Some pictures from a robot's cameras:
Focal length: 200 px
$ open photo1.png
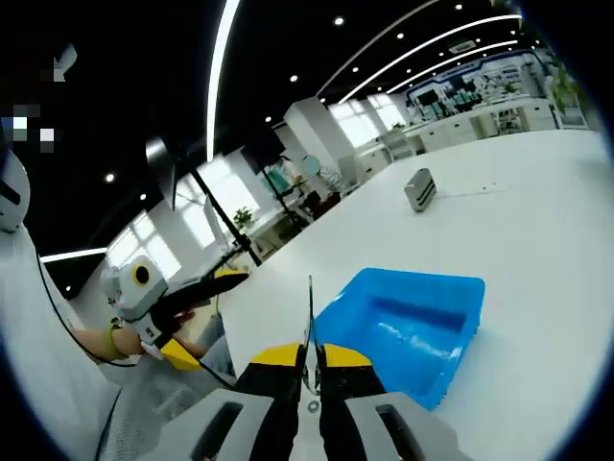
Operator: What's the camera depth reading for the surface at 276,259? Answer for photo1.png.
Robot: Approximately 28.5 inches.
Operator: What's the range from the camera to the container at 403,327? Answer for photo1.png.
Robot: Approximately 8.0 inches.
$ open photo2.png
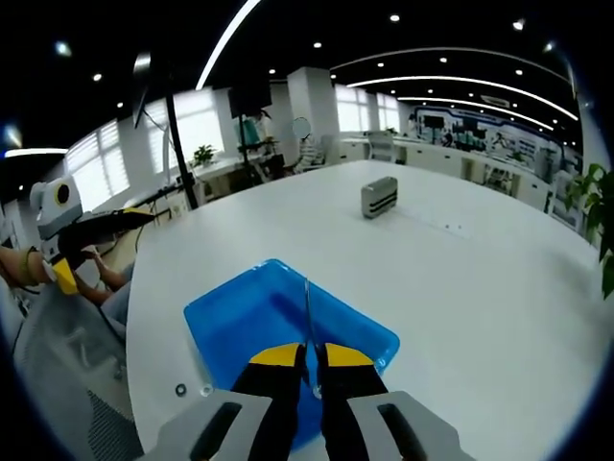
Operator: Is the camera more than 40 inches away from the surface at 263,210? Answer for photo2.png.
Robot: No.
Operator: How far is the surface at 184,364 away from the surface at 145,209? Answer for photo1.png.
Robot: Approximately 182.1 inches.
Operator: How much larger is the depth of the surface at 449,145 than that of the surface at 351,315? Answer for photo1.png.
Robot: Approximately 60.5 inches.
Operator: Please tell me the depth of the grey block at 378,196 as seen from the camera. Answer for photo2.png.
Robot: Approximately 15.4 inches.
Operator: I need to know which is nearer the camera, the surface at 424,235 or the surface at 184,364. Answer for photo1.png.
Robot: The surface at 184,364.
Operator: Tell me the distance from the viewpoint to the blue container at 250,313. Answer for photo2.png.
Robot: Approximately 8.7 inches.
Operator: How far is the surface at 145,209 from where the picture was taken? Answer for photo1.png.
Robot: Approximately 126.0 inches.
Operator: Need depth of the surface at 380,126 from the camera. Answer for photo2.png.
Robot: Approximately 208.2 inches.
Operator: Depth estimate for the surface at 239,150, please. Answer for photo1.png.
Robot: Approximately 158.5 inches.
